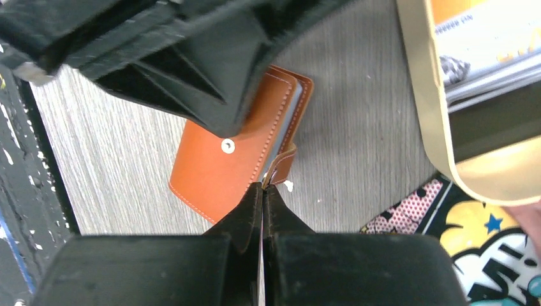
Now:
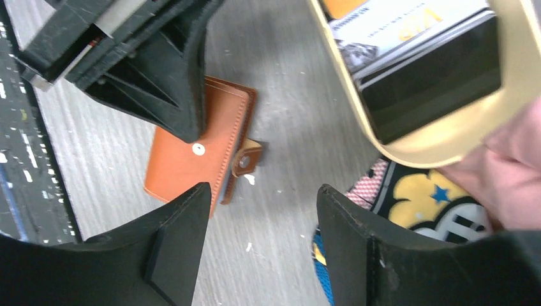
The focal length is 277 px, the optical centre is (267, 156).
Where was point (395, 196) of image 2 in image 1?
[446, 221]
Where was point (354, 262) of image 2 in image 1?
on the gripper
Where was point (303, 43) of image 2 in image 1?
[376, 41]
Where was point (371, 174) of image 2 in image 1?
[422, 194]
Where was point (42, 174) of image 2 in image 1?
[28, 156]
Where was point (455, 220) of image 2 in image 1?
[501, 247]
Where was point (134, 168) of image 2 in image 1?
[151, 161]
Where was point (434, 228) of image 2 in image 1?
[480, 255]
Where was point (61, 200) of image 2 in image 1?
[53, 188]
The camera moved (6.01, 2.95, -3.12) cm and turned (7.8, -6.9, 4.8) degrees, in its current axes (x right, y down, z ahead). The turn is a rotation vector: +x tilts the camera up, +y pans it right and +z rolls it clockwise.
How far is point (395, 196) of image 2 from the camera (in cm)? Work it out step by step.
Same point in image 1: (446, 221)
Lens distortion: small
Corrected for the turn = (446, 221) rotated by (-7.8, 6.9, -4.8) degrees = (514, 252)
Parallax in x = 514 − 395 = 119 px
Pixels from centre = 514 − 267 = 247 px
Depth = (focal length × move right − pixels from centre × move ahead) ÷ parallax = (277 × 6.01 − 247 × (-3.12)) ÷ 119 = (1664.77 − (-770.64)) ÷ 119 = 2435.41 ÷ 119 = 20.5 cm
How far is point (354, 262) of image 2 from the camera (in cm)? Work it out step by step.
Same point in image 1: it moves with the camera, so can't triangulate
Depth by eye ≈ 8.5 cm
